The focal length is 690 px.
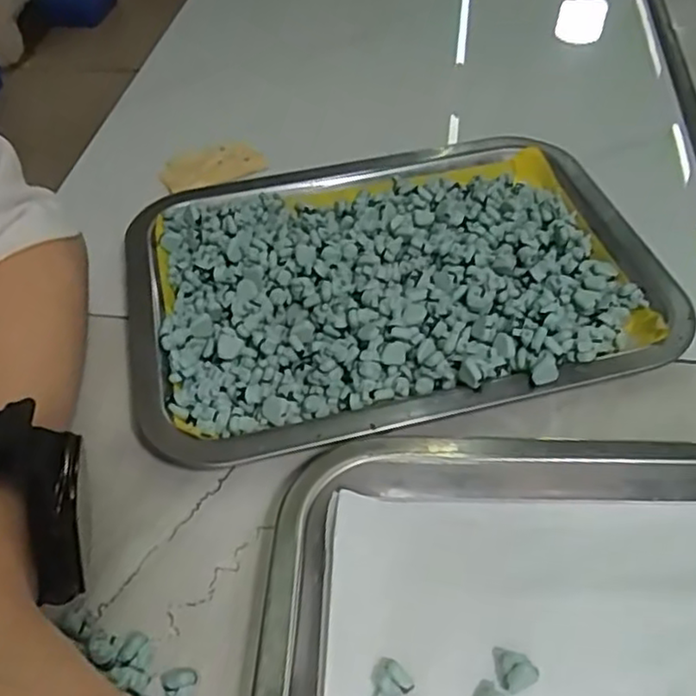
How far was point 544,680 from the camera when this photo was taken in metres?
0.236

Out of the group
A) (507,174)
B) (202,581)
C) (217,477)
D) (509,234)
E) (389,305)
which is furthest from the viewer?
(507,174)

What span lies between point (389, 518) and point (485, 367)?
0.271ft

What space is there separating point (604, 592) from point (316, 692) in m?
0.113

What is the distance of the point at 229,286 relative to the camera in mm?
359

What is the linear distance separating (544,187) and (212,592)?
31.1cm

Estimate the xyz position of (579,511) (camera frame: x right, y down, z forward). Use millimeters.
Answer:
(94, 67, 278)

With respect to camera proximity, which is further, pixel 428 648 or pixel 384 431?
pixel 384 431

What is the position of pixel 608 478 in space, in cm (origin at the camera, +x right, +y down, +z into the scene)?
(10.7, 5.4, 28.2)

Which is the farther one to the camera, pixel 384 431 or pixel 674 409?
pixel 674 409

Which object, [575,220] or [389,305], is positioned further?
[575,220]

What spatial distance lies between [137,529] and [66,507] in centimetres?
8.3

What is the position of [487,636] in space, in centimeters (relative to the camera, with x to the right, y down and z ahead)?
(5.1, 10.5, 24.6)

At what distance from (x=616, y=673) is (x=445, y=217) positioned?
0.779 feet

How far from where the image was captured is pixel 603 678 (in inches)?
9.35

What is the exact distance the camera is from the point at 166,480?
0.303 metres

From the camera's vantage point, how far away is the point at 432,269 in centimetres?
35.4

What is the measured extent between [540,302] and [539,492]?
10.2cm

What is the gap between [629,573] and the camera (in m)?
0.262

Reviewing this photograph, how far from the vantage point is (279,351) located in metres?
0.332

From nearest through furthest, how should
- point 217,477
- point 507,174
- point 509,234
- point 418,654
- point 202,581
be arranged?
1. point 418,654
2. point 202,581
3. point 217,477
4. point 509,234
5. point 507,174

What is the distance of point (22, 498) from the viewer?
0.203m

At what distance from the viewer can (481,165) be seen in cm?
44.3
